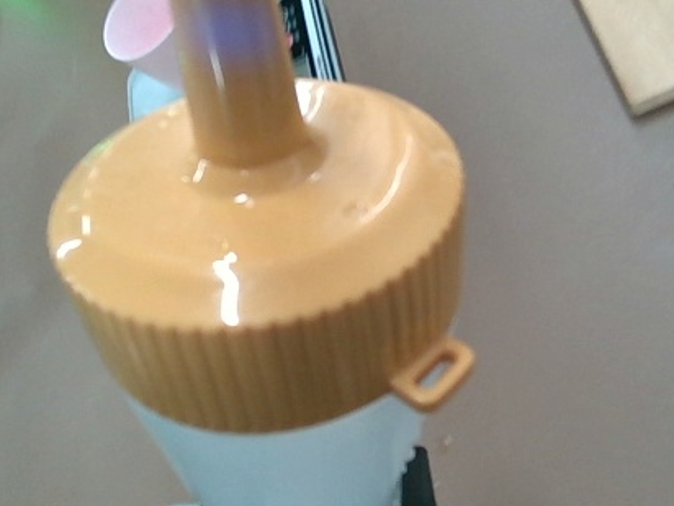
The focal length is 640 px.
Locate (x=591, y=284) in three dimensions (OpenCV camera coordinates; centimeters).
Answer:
(15.5, 1.9, 37.8)

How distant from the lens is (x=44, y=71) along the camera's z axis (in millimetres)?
737

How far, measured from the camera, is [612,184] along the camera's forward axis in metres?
0.388

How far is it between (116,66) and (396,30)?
0.324 meters

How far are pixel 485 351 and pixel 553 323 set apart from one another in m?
0.047

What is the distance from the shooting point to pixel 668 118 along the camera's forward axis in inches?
15.04

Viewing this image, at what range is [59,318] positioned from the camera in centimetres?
60.6

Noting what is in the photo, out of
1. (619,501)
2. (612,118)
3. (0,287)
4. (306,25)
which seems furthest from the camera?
(0,287)

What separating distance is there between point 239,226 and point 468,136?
1.314ft

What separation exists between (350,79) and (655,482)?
1.185 ft

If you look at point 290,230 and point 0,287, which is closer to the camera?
point 290,230

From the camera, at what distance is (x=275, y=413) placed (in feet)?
0.234

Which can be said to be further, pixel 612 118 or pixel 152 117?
pixel 612 118

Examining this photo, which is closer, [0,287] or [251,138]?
[251,138]

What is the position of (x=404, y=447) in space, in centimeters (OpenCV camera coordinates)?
(1.0, 2.8, 9.0)

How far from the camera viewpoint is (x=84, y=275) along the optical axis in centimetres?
7.0

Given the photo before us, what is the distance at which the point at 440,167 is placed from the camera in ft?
0.244

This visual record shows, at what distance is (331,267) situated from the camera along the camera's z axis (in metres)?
0.065

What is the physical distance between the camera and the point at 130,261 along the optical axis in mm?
69

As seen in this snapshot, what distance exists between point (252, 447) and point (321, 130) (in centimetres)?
4.0

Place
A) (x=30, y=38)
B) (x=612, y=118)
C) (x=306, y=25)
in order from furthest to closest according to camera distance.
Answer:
(x=30, y=38) > (x=306, y=25) > (x=612, y=118)

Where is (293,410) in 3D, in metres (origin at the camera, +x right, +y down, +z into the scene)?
(-0.005, 0.018, 0.071)

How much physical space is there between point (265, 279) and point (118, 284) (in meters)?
0.016
